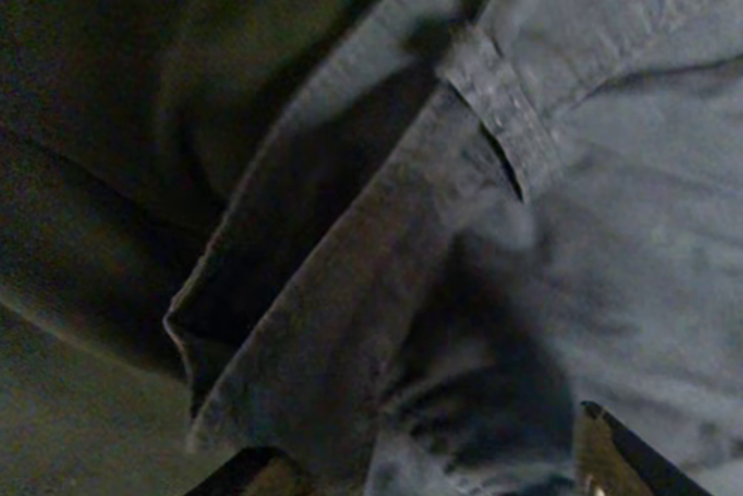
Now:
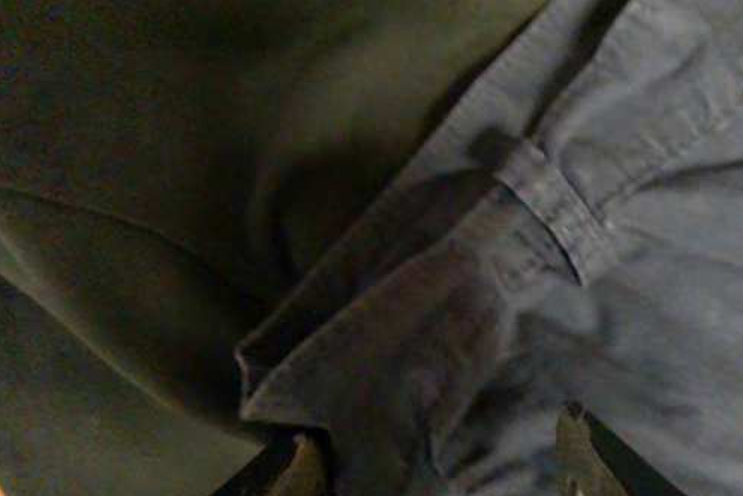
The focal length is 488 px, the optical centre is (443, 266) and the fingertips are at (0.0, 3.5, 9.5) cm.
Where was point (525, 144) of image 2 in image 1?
[475, 34]
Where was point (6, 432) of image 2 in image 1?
out of view
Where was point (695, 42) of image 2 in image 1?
out of view
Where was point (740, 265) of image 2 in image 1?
[689, 179]
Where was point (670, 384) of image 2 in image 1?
[610, 304]
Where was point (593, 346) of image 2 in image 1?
[532, 266]
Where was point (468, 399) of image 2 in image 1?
[405, 329]
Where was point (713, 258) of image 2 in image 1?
[662, 171]
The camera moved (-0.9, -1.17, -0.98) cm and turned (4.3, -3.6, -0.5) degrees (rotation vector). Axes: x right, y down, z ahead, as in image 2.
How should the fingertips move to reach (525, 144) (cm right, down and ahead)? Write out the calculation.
Same point in image 1: (475, 34)
Lens distortion: small
With the camera's turn undone = (475, 34) rotated by (-4.3, 3.6, 0.5) degrees = (506, 77)
Shift in y = 77 - 144 = -67 px
Pixels from centre = 77 - 266 = -189 px
Depth = (focal length × move down - pixels from centre × move ahead) / shift = (488 × (-1.17) - (-189) × (-0.98)) / (-67) = (-570.96 - 185.22) / (-67) = -756.18 / (-67) = 11.3 cm
Right of the camera = (x - centre x) × depth / focal length = (525 - 443) × 11.3 / 488 = 1.9 cm
Down from the camera = (y - centre y) × depth / focal length = (144 - 266) × 11.3 / 488 = -2.8 cm
From the fingertips = (right, down, depth) - fingertips = (1.9, -2.8, 11.3) - (0.0, 3.5, 9.5) = (1.9, -6.3, 1.8) cm
Between the fingers? no
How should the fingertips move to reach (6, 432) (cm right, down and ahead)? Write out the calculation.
Same point in image 1: out of view, so can't triangulate
Depth ≈ 12.6 cm
Right of the camera = (x - centre x) × depth / focal length = (6 - 443) × 12.6 / 488 = -11.3 cm
Down from the camera = (y - centre y) × depth / focal length = (432 - 266) × 12.6 / 488 = 4.3 cm
From the fingertips = (right, down, depth) - fingertips = (-11.3, 4.3, 12.6) - (0.0, 3.5, 9.5) = (-11.3, 0.8, 3.1) cm
Between the fingers? no
